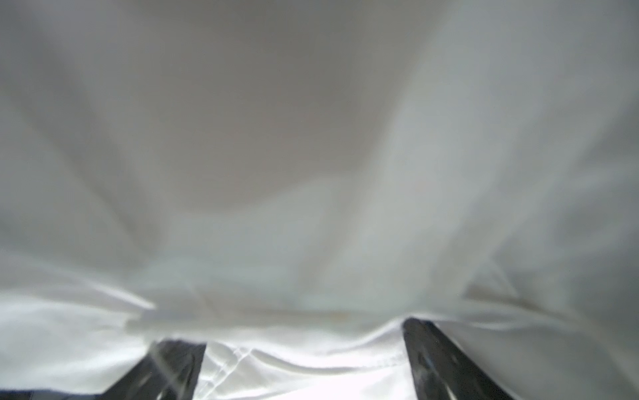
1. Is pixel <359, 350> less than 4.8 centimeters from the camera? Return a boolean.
False
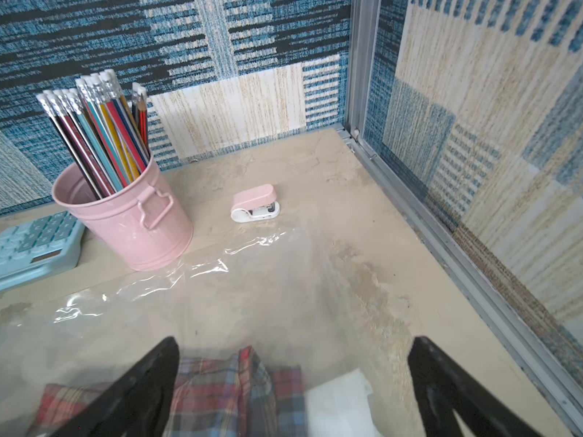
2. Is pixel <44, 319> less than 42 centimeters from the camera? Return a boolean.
True
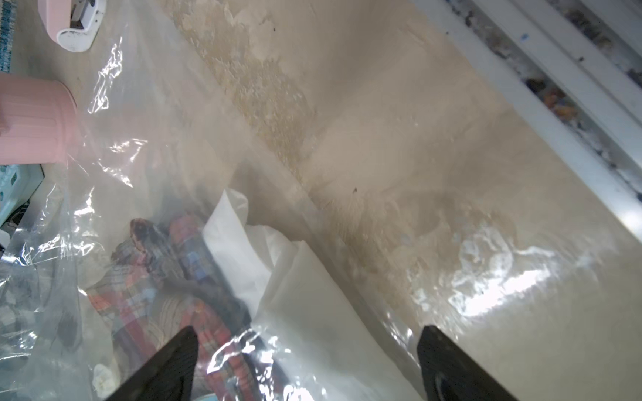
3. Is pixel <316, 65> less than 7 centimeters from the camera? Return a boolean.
False
